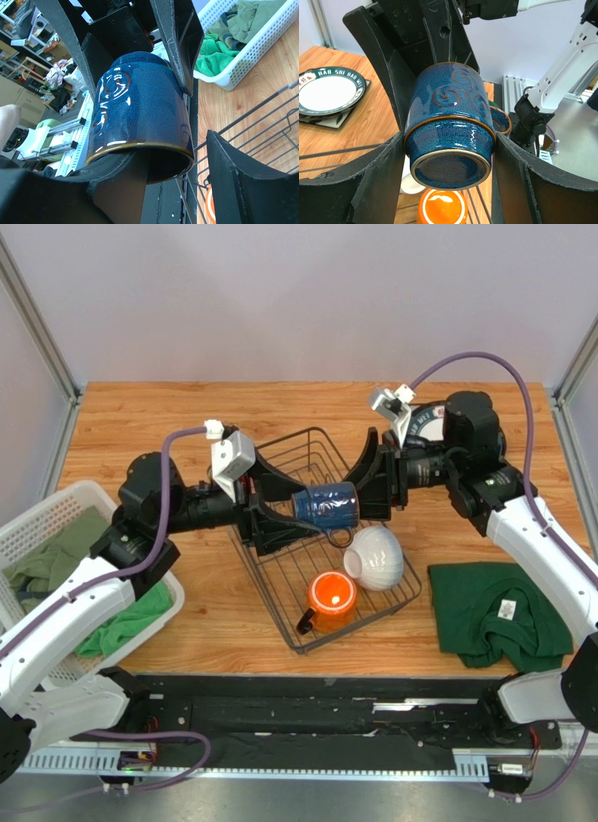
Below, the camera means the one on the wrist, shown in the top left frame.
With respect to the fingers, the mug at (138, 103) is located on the left.
